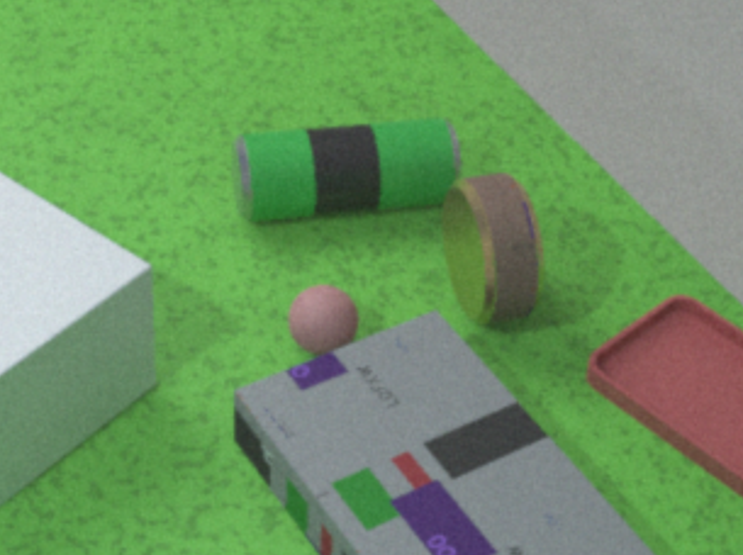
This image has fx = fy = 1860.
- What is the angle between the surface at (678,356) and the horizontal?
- Approx. 0°.
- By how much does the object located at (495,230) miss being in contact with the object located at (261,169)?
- Approx. 33 millimetres.
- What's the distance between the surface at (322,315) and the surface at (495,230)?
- Approx. 107 millimetres.
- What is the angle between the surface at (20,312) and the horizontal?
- Approx. 0°.
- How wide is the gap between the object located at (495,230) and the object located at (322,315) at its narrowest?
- Approx. 66 millimetres.
